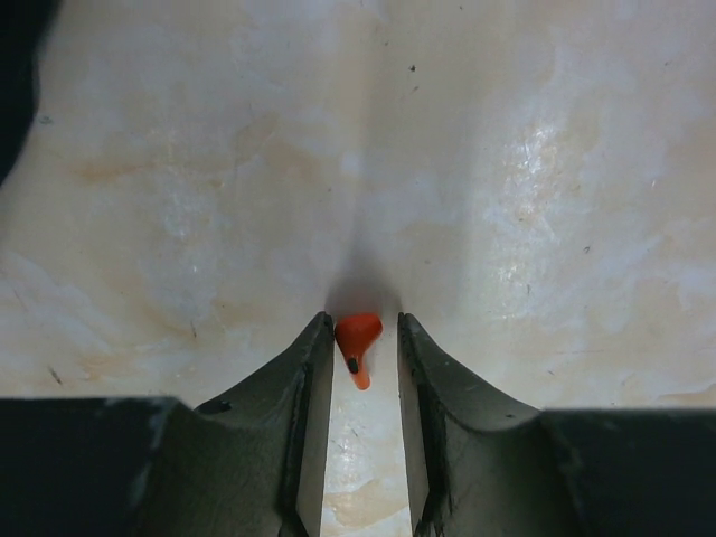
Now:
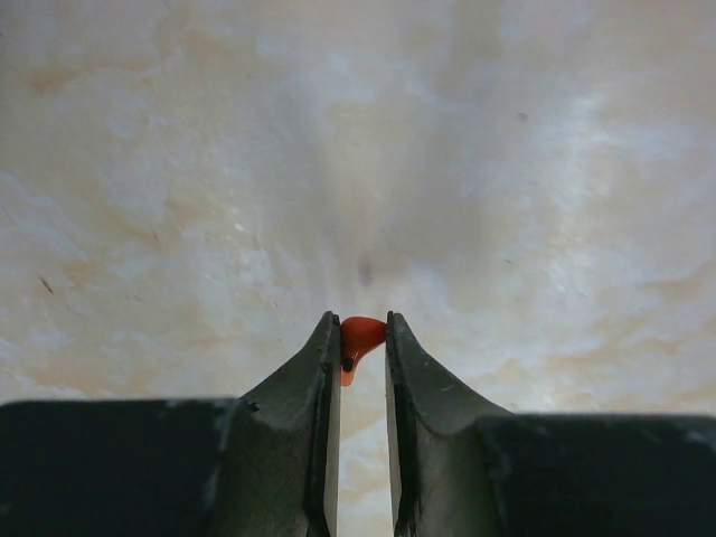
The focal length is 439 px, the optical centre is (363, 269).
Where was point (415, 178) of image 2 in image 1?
[477, 295]
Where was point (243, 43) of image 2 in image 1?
[327, 157]
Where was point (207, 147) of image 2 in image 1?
[270, 251]
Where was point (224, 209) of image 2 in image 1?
[277, 312]
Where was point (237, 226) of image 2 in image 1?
[288, 328]
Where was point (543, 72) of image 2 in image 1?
[610, 212]
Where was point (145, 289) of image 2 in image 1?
[174, 383]
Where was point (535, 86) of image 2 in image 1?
[601, 224]
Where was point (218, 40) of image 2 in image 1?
[301, 152]
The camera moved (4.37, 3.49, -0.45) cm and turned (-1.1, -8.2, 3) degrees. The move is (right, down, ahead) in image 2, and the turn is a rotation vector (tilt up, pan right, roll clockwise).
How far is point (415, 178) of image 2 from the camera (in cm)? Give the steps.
Same point in image 1: (477, 295)
Lens distortion: small
Without the rotation = (477, 295) rotated by (1.1, 8.2, -3) degrees = (548, 280)
Shift in x = 548 - 415 = 133 px
Pixels from centre = 548 - 363 = 185 px
Depth = (focal length · move right - pixels from centre · move ahead) / shift = (439 · 4.37 - 185 · (-0.45)) / 133 = (1918.43 - (-83.25)) / 133 = 2001.68 / 133 = 15.1 cm
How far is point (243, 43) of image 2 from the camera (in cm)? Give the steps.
Same point in image 1: (327, 157)
Lens distortion: small
Without the rotation = (327, 157) rotated by (1.1, 8.2, -3) degrees = (384, 149)
Shift in x = 384 - 243 = 141 px
Pixels from centre = 384 - 363 = 21 px
Depth = (focal length · move right - pixels from centre · move ahead) / shift = (439 · 4.37 - 21 · (-0.45)) / 141 = (1918.43 - (-9.45)) / 141 = 1927.88 / 141 = 13.7 cm
